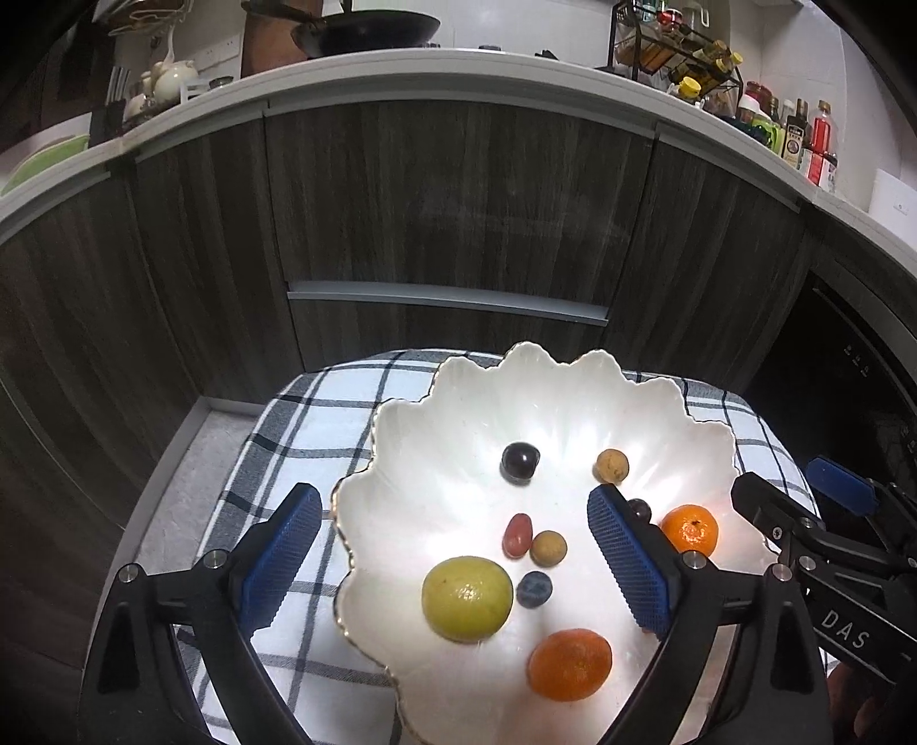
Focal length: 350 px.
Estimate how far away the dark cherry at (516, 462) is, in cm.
24.6
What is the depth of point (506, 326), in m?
0.608
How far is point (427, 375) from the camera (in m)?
0.330
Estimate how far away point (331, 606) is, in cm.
17.6
